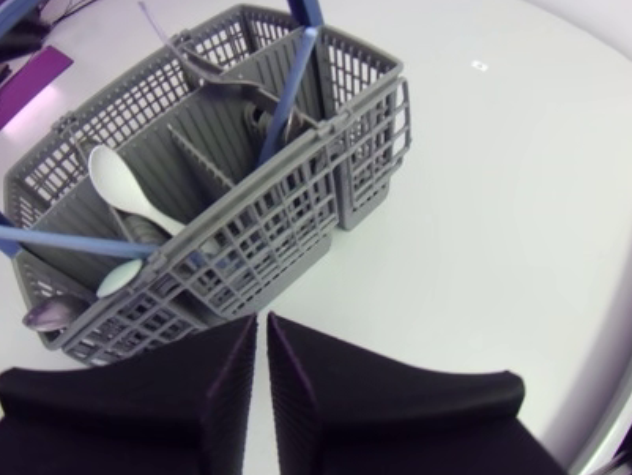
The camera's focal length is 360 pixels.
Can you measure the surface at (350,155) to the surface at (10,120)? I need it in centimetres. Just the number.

62.2

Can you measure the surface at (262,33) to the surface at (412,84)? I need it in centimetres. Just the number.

16.5

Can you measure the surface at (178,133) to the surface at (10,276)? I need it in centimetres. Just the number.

28.6

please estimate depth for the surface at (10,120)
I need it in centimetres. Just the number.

43.2

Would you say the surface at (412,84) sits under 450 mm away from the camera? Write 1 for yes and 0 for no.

1

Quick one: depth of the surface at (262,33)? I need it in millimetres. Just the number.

235

